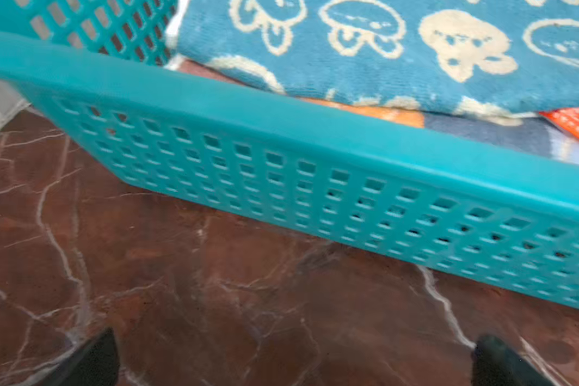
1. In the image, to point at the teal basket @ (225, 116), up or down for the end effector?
up
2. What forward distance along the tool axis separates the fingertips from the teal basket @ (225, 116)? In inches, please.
0.6 inches
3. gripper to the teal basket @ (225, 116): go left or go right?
left
